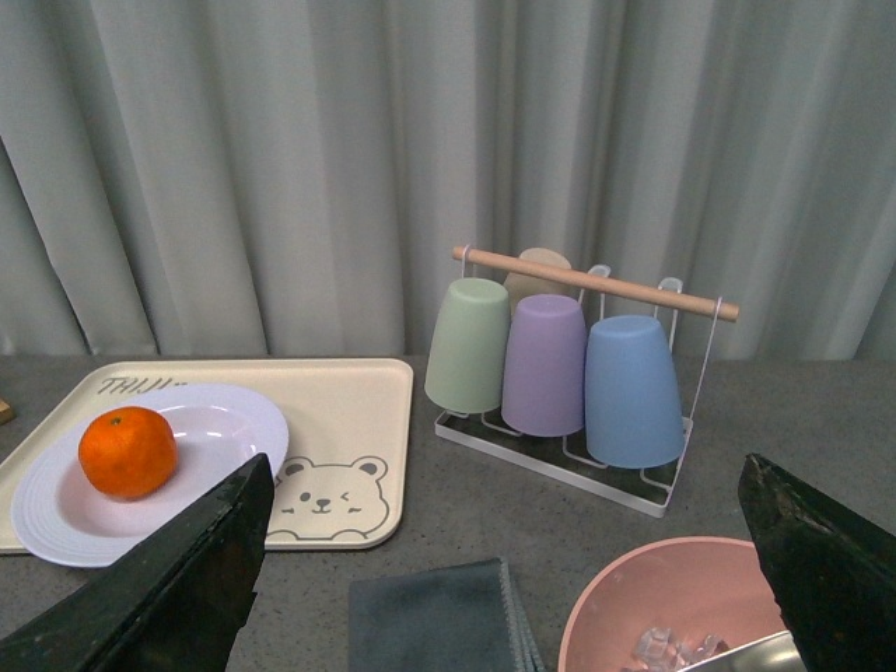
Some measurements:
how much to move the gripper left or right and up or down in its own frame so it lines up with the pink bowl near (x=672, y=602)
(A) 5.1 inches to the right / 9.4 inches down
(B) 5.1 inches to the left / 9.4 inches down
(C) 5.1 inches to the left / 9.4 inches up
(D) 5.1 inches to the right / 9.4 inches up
(A)
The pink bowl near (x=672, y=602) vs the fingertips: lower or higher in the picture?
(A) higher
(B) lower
(B)
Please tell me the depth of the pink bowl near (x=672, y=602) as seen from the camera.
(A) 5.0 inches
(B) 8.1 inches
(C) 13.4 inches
(C)
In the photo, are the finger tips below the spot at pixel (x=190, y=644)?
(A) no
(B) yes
(A)
